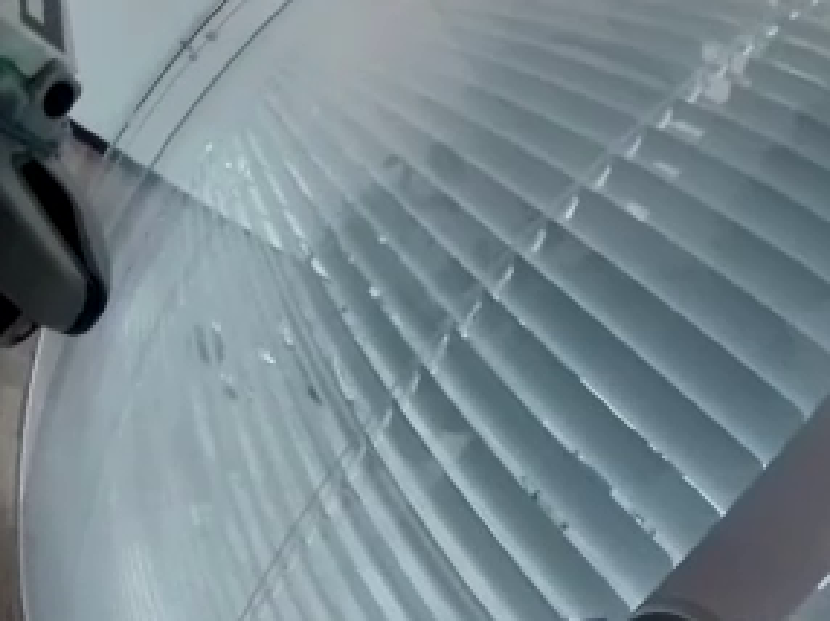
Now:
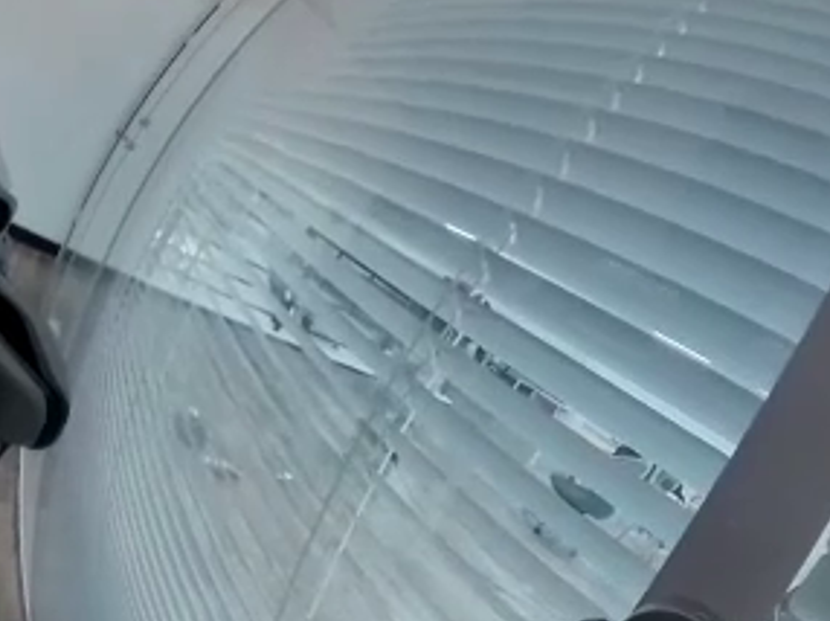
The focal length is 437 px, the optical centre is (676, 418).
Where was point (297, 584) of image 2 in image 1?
[297, 511]
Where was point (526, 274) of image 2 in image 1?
[580, 246]
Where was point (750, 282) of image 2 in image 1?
[797, 291]
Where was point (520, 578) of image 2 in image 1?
[524, 541]
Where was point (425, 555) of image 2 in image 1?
[432, 503]
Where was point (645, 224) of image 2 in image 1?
[703, 217]
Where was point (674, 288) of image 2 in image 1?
[722, 284]
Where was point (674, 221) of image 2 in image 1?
[732, 219]
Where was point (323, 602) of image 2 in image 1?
[321, 532]
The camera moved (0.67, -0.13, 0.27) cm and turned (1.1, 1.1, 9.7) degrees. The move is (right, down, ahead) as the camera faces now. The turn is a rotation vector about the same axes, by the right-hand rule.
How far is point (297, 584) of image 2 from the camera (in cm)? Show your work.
In image 1: (297, 511)
Lens distortion: too large to triangulate
Estimated depth ≈ 18.6 cm
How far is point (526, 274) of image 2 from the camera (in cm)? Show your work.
In image 1: (580, 246)
Lens distortion: too large to triangulate
Estimated depth ≈ 18.8 cm
